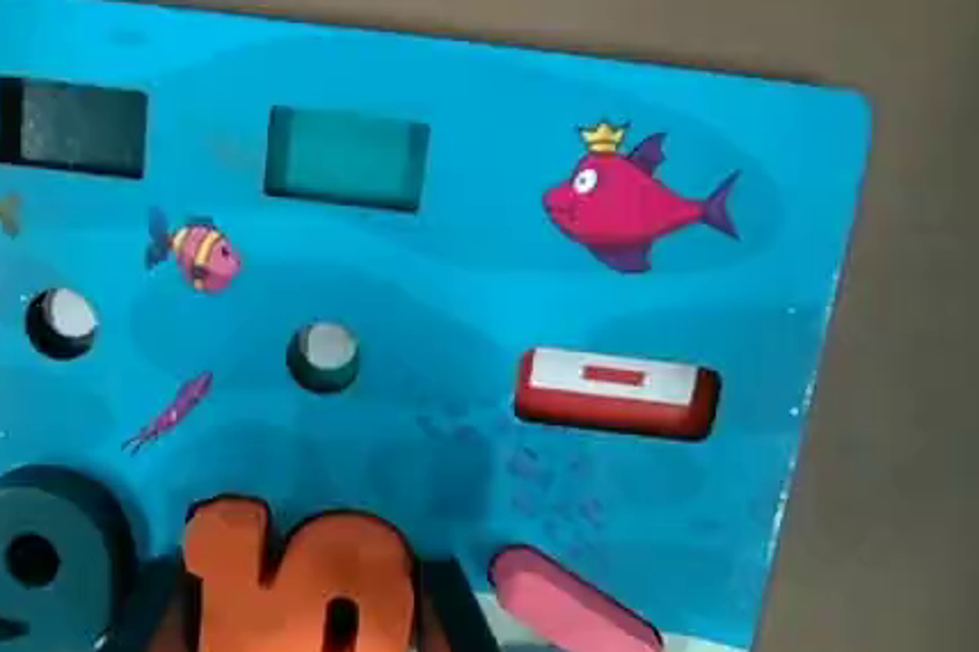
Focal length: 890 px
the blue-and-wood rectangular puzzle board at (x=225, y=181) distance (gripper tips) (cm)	7.3
